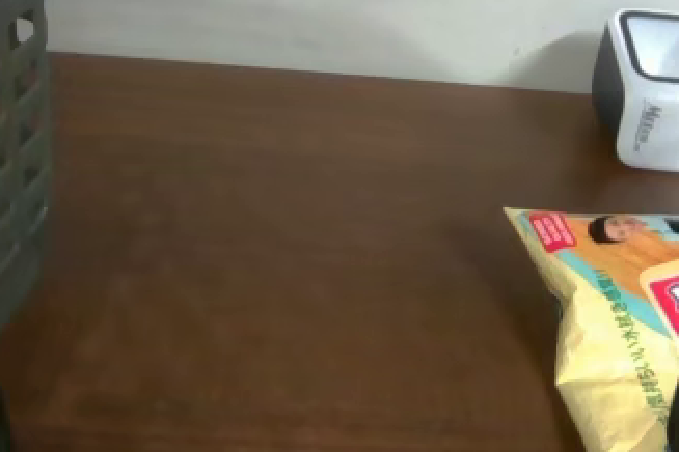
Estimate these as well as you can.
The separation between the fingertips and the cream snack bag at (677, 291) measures 269 mm.
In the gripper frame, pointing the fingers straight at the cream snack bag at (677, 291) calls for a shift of 156 mm to the right and 117 mm down.
